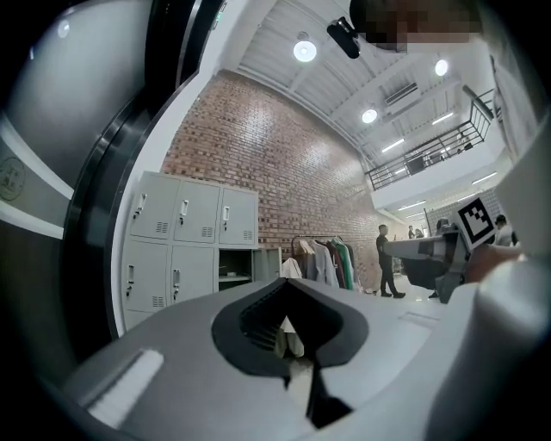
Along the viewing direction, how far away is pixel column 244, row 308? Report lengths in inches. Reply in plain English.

Pixel column 244, row 308 lies at roughly 2.4 inches from the camera.

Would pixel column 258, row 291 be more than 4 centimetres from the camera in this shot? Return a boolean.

True

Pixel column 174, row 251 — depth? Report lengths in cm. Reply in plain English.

Seen from the camera, pixel column 174, row 251 lies at a depth of 63.7 centimetres.

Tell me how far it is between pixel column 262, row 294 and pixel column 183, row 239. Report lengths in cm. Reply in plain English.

As the crow flies, pixel column 262, row 294 to pixel column 183, row 239 is 83.0 centimetres.

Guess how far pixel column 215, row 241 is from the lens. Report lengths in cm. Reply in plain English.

The distance between the lens and pixel column 215, row 241 is 79.6 centimetres.

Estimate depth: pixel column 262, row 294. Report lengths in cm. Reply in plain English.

The distance between the lens and pixel column 262, row 294 is 8.0 centimetres.

